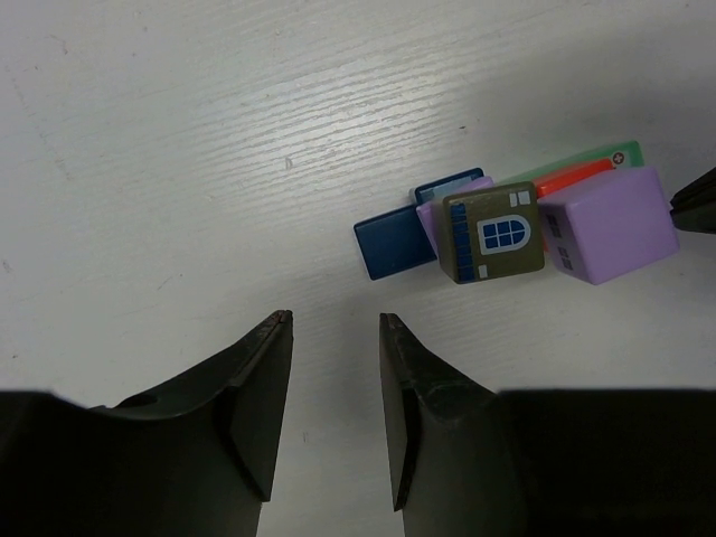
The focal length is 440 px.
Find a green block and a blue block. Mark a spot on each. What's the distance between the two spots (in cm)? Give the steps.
Green block: pixel (624, 156), depth ≈ 19.1 cm
Blue block: pixel (394, 243), depth ≈ 21.7 cm
Offset in the image plane ≈ 10.6 cm
Depth offset = 21.7 - 19.1 = 2.6 cm
Distance = √(offset in the image plane² + depth offset²) = √(10.6² + 2.6²) = 10.9 cm
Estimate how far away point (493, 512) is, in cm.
4.1
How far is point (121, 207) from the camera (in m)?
0.23
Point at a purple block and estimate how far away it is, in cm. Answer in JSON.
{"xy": [608, 226], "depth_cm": 13.8}
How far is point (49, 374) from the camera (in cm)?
25.0
